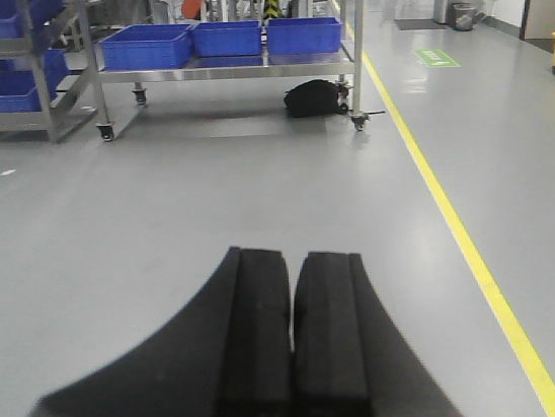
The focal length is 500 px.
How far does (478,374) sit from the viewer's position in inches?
50.57

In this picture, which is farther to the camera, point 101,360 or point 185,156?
point 185,156

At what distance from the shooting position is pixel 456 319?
1.46 meters

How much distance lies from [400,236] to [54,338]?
1169mm

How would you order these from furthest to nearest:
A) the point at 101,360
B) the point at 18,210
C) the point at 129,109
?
the point at 129,109 > the point at 18,210 > the point at 101,360

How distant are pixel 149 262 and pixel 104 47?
4.680ft

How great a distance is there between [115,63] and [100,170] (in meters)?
0.62

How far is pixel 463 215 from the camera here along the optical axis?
1.95m

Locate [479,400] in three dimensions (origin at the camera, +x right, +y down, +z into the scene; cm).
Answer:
(47.7, 45.0, 122.0)

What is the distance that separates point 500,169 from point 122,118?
2.16 meters

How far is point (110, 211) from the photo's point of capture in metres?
2.07

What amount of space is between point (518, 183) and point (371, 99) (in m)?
1.30

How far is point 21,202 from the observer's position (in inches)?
85.59

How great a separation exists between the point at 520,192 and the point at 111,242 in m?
1.65

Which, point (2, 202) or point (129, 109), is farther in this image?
point (129, 109)

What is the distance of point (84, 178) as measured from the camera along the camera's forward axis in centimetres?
235.5

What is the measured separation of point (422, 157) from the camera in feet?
7.93

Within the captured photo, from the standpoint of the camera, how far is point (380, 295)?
1551mm

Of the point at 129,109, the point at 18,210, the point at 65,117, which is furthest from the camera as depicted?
the point at 129,109

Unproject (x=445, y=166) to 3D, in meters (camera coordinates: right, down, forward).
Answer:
(0.784, -0.194, 2.330)

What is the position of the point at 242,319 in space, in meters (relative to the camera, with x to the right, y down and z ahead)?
(-0.006, 0.020, 0.095)

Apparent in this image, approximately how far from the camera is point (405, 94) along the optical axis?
330.1 centimetres
